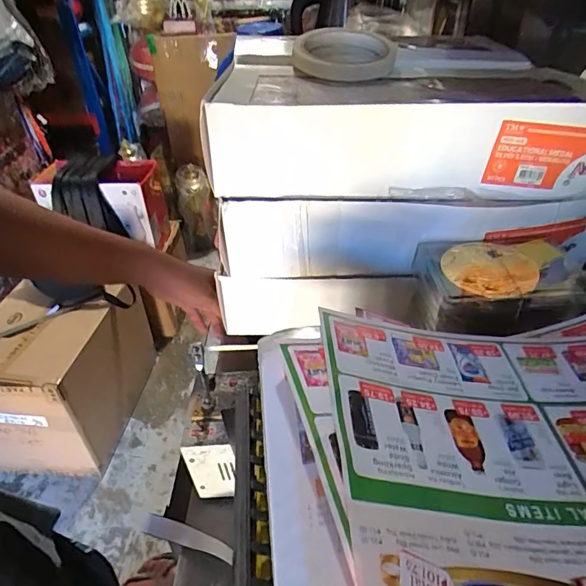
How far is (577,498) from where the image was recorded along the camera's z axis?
7.24 inches

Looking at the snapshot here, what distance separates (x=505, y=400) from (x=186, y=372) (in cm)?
179.1

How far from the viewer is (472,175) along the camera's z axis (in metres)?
0.315

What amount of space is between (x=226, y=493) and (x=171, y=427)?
44.77 inches

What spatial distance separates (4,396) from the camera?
49.50 inches

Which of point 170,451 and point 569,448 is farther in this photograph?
point 170,451

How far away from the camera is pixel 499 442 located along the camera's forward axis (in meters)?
0.198

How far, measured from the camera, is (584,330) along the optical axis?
264 mm

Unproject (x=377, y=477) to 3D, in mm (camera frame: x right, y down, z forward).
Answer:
(32, 70, 166)

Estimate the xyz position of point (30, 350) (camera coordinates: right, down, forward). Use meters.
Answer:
(-0.832, 0.183, 1.393)

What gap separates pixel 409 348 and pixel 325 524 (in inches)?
4.34

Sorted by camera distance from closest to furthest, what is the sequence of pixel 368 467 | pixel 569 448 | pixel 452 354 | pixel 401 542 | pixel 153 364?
pixel 401 542
pixel 368 467
pixel 569 448
pixel 452 354
pixel 153 364

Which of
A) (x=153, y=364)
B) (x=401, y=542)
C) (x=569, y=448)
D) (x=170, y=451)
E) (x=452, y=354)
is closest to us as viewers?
(x=401, y=542)

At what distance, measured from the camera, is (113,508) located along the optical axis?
1.402 metres

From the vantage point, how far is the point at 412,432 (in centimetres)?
19.0

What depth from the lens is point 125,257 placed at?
0.532m

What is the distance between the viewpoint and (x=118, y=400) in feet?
5.523

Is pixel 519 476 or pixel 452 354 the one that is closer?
pixel 519 476

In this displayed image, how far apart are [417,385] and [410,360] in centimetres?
1.7

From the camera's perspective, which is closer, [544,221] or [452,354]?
[452,354]

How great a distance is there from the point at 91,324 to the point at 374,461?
4.947 feet

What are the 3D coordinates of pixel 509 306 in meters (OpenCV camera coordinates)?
(0.142, 0.009, 0.288)
